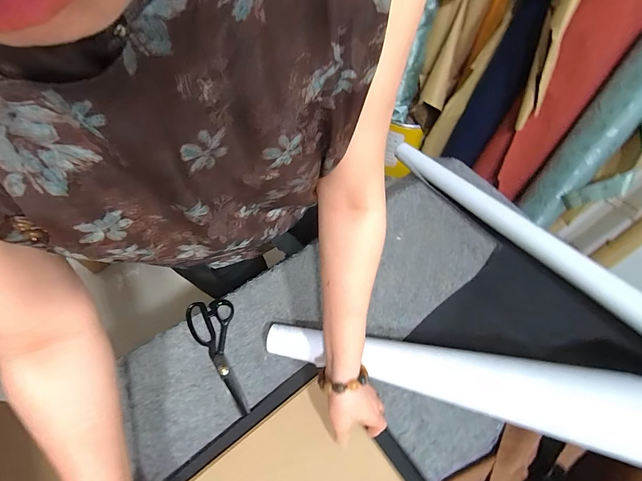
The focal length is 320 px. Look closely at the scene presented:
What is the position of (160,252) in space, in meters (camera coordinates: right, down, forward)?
(-0.152, 0.012, 0.300)

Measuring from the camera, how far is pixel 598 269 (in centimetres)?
54.0

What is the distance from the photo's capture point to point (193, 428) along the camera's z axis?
1.644ft

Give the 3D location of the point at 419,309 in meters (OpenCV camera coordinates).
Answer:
(0.191, 0.134, 0.617)

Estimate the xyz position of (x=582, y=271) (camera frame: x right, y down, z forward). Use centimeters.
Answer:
(46.1, 5.5, 55.9)

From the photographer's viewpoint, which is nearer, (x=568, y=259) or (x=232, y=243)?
(x=232, y=243)

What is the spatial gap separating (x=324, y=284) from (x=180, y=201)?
0.230 meters

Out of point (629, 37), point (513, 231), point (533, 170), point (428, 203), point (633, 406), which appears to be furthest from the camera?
point (533, 170)

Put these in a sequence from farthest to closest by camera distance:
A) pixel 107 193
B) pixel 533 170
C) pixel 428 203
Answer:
pixel 533 170, pixel 428 203, pixel 107 193

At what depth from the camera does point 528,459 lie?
482 millimetres

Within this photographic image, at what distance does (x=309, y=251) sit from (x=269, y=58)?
491mm

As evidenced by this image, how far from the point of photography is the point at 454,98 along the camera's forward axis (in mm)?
1244

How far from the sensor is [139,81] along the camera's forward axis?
0.166 meters

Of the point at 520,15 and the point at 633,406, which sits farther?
the point at 520,15

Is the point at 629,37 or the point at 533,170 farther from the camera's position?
the point at 533,170

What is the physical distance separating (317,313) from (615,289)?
50.4 cm

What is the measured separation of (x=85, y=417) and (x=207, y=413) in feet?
0.703

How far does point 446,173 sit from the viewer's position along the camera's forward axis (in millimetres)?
772

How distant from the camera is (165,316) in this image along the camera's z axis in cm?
131.1

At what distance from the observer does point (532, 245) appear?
63.6cm

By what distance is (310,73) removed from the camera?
21.4cm

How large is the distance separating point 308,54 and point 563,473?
0.666m

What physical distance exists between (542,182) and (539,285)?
75.5cm
